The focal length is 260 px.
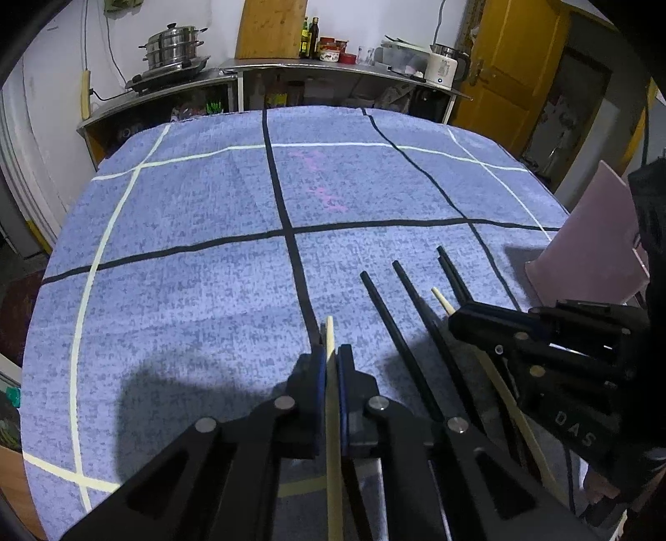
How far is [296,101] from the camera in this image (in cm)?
114.9

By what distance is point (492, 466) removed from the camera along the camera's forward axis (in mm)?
45

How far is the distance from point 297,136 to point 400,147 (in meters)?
0.137

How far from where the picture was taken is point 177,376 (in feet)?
0.356

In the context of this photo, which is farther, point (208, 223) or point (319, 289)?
point (208, 223)

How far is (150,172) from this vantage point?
0.713 ft

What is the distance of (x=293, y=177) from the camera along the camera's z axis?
22.9cm

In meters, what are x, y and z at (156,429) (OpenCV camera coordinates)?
(-0.090, 0.079, 0.088)

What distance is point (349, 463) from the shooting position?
9.7cm

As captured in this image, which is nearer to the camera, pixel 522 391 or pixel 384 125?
pixel 522 391

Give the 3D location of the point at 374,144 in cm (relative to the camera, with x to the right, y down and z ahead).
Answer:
(5.3, -16.3, 30.1)

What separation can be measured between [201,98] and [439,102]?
1.202 metres

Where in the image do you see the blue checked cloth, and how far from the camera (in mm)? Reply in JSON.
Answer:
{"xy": [187, 292], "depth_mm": 140}

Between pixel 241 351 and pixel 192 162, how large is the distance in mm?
222

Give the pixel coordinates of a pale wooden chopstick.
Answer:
(334, 417)

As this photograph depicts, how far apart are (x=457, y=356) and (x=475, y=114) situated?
1610 mm

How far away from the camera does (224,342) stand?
126 millimetres

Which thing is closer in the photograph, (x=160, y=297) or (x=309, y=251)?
(x=160, y=297)

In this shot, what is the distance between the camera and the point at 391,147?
30.3cm
